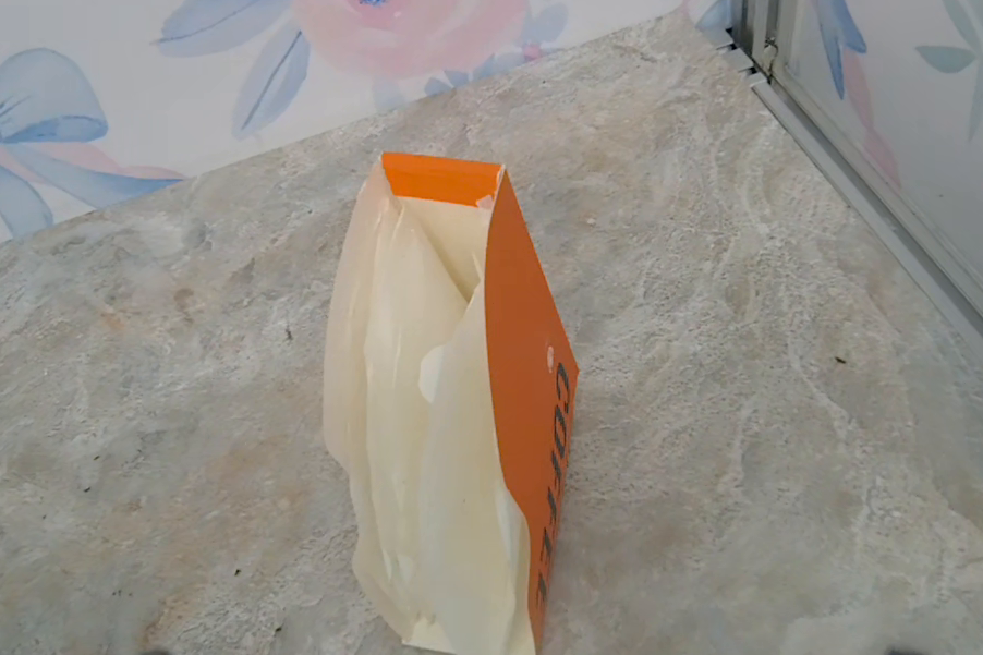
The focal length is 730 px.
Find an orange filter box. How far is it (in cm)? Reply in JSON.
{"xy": [451, 368], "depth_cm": 23.9}
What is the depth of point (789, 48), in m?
0.521
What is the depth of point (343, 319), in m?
0.252
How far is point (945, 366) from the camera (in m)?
0.331
